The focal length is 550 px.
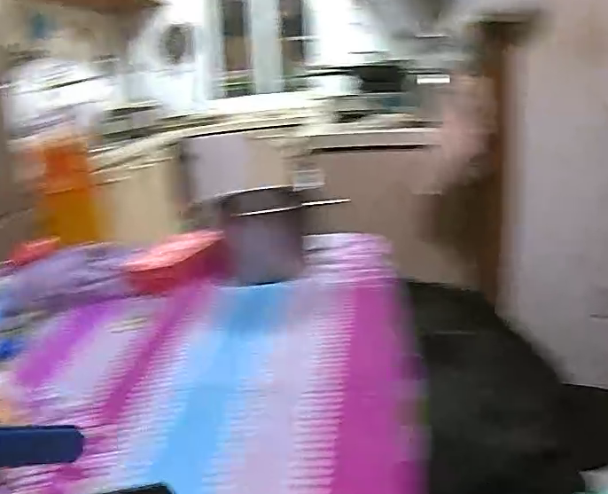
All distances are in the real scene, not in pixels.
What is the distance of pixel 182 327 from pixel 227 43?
3288mm

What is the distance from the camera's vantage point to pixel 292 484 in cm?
29.1

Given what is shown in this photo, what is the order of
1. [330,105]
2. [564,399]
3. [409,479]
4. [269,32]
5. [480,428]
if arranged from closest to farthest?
[409,479]
[480,428]
[564,399]
[330,105]
[269,32]

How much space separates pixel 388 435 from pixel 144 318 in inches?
12.35

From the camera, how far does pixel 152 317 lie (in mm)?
550

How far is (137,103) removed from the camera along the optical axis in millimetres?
3371

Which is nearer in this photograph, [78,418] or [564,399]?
[78,418]

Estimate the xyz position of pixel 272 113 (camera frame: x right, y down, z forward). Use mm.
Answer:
(-204, -833, 3311)

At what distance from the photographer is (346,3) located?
3290 mm

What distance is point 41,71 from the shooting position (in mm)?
2419

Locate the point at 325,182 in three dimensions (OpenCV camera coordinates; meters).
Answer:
(0.064, -0.202, 1.695)

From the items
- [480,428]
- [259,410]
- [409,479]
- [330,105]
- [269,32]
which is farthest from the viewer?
[269,32]

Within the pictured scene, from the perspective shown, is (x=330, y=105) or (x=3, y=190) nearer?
(x=3, y=190)

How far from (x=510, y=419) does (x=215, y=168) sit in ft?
7.483

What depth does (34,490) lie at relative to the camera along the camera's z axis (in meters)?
0.299

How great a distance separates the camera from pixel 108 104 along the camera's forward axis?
3.148 meters

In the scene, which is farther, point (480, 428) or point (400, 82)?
point (400, 82)

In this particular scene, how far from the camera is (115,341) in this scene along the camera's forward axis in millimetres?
502

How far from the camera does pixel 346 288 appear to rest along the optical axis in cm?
57.3

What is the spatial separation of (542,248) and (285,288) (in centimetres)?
107.1

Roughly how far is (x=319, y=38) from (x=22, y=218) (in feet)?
8.377

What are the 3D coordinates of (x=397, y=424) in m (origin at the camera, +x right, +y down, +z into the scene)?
(0.060, 0.114, 0.337)

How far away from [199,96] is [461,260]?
2.346 meters
